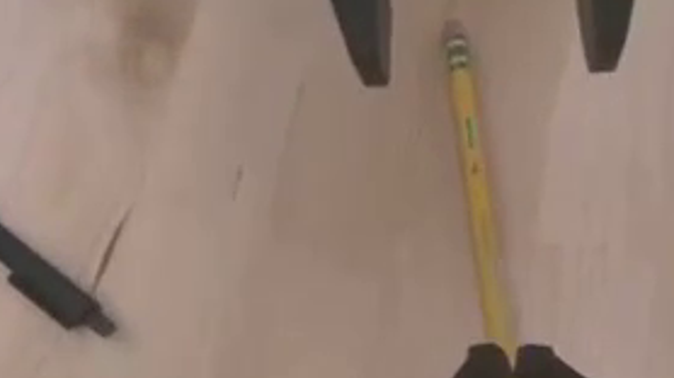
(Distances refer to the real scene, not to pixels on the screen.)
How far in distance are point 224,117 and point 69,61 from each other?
64 mm

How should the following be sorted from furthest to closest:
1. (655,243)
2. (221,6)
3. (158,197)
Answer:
(221,6)
(158,197)
(655,243)

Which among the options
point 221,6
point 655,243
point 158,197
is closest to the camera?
point 655,243

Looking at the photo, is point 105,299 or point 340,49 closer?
point 105,299

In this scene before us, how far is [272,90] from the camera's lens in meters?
0.307

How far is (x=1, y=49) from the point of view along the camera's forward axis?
1.058 feet

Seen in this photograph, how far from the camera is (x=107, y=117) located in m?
0.309

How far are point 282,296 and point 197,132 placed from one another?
2.78 inches

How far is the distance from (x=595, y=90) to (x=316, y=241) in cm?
11.9

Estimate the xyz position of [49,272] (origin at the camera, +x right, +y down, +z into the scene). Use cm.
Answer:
(-9.8, 2.9, 28.3)

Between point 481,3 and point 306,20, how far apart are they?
0.068 metres

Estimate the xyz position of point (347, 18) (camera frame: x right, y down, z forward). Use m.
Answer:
(0.002, -0.024, 0.116)

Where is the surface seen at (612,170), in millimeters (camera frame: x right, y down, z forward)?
(101, -7, 285)

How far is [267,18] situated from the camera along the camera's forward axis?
317 millimetres

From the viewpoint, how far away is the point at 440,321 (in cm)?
27.2

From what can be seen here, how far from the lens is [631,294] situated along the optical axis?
269 millimetres

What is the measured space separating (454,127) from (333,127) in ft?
0.147

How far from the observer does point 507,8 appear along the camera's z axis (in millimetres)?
310

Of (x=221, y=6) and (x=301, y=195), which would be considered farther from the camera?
(x=221, y=6)

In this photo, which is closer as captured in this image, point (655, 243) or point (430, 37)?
point (655, 243)

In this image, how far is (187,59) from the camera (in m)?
0.314

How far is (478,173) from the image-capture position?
0.944 feet

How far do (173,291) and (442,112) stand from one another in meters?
0.117
